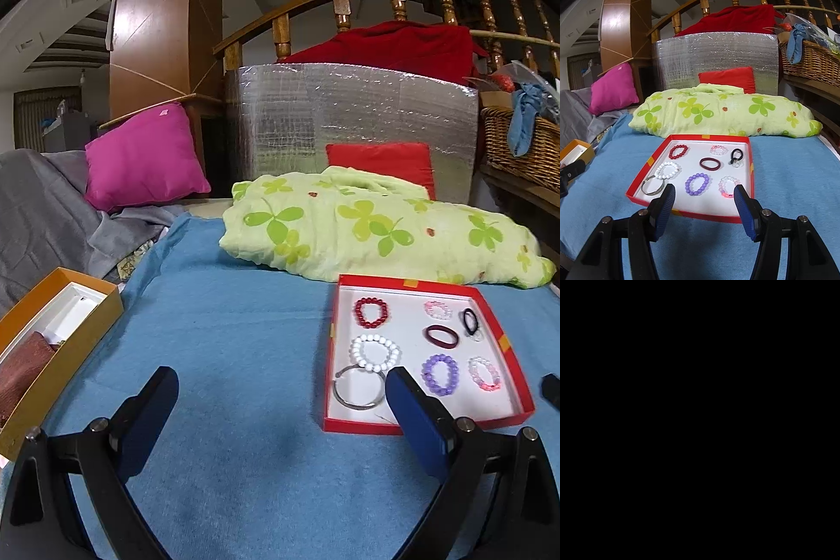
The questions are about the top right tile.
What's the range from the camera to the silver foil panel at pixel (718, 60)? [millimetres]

876 millimetres

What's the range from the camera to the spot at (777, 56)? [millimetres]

701 millimetres

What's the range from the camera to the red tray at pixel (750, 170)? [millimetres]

283 millimetres

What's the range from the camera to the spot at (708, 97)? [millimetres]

517 millimetres

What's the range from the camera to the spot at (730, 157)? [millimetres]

351 millimetres

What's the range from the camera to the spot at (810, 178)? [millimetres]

246 millimetres

